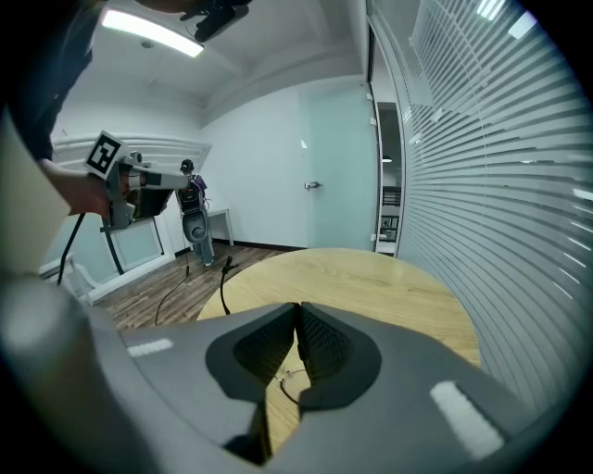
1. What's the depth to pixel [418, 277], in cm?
31.1 cm
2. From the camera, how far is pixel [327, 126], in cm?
139.7 cm
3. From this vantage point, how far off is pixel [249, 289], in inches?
13.1 in
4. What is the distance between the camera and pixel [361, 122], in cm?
124.5 cm
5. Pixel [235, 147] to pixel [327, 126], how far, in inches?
58.8 in
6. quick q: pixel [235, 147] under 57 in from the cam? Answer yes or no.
no
